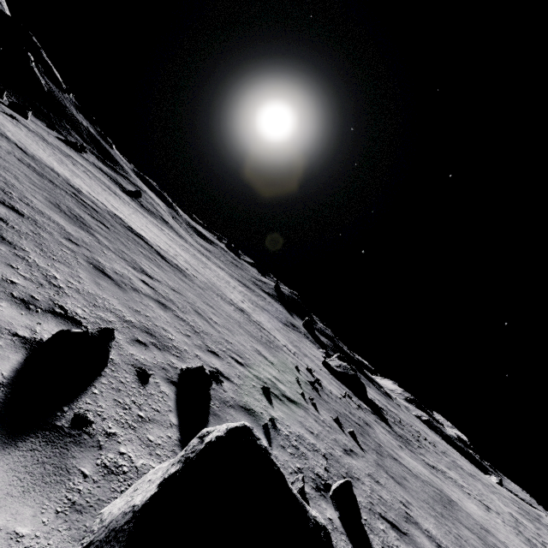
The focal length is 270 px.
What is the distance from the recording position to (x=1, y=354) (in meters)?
2.78

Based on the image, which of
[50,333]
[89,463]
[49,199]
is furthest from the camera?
[49,199]

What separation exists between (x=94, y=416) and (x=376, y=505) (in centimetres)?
692

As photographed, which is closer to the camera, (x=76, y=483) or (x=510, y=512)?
(x=76, y=483)

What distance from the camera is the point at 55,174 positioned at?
14.0 meters

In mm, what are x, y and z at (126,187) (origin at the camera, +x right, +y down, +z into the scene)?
(-25134, -14789, 46625)

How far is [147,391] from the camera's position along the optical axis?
13.3ft

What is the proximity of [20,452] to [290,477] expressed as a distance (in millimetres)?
4170

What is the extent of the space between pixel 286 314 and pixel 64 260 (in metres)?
59.0

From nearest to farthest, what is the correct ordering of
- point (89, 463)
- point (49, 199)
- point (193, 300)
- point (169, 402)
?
point (89, 463)
point (169, 402)
point (49, 199)
point (193, 300)

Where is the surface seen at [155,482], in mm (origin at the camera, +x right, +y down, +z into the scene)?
(-961, 1690, 2221)

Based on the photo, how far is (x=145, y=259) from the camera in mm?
11914

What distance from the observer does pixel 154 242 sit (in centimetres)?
1828

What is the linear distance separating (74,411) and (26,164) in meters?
13.0

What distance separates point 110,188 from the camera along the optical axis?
97.2 feet

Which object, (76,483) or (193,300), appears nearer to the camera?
(76,483)

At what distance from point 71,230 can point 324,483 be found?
9.21 m

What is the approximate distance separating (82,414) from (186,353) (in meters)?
3.50

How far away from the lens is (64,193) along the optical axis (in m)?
11.6

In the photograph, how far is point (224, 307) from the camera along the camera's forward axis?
1593 cm

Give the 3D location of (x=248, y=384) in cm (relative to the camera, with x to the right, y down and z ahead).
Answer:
(-70, 303, 755)

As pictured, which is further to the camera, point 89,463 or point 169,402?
point 169,402

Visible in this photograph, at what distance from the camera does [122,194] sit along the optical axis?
3697 centimetres
